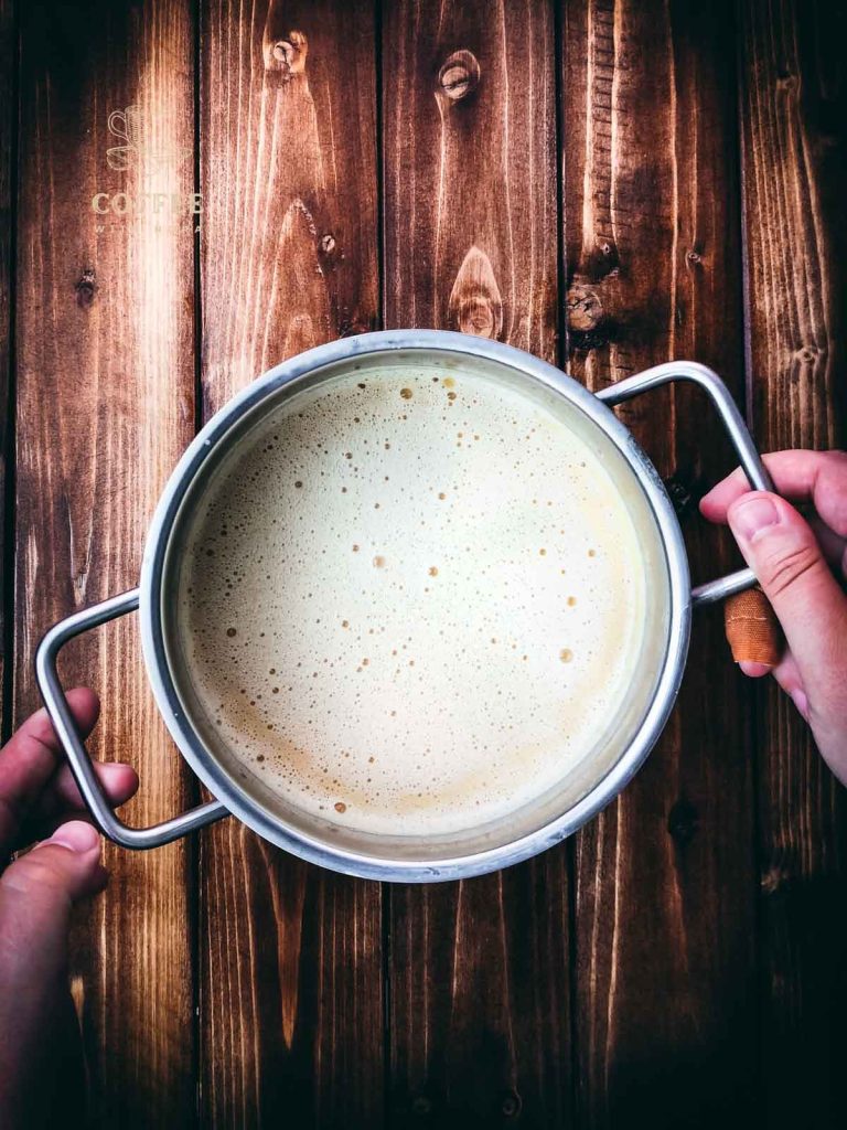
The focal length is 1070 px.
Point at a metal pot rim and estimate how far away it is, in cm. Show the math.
Pixel: (216, 768)
Edges: (161, 710), (672, 507)
Size in pixels = sqrt((672 - 161)**2 + (710 - 507)**2) = 550 px
True size ~ 17.7 cm
Distance from the camera = focal length * true size / size in pixels = 1070 * 17.7 / 550 = 34.4 cm
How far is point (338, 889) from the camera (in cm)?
43.1
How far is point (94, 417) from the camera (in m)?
0.43
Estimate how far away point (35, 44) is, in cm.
43.3
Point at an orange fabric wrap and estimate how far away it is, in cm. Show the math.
Pixel: (752, 628)
Edges: (740, 593), (768, 665)
Size in pixels = sqrt((768 - 740)**2 + (665 - 593)**2) = 77 px
True size ~ 2.8 cm
Distance from the camera = focal length * true size / size in pixels = 1070 * 2.8 / 77 = 38.9 cm
